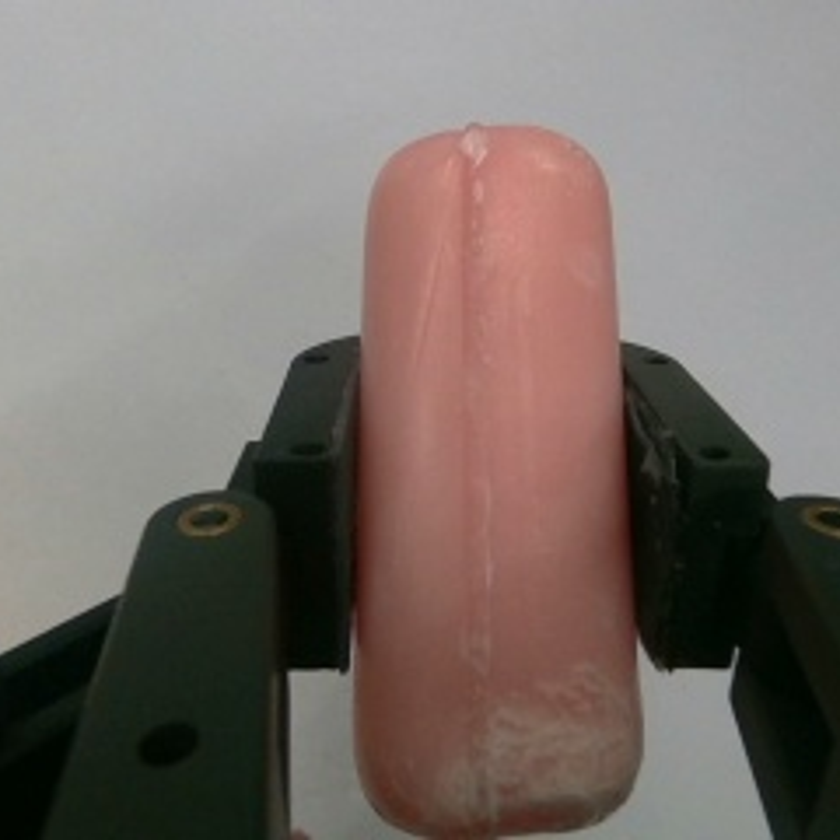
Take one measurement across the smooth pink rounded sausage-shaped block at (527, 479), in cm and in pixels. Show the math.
Physical size ~ 3.0 cm
Endpoints: (362, 485), (621, 476)
Size in pixels = sqrt((621 - 362)**2 + (485 - 476)**2) = 259 px
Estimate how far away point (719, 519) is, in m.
0.078
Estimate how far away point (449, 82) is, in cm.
25.7
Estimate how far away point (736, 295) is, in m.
0.236
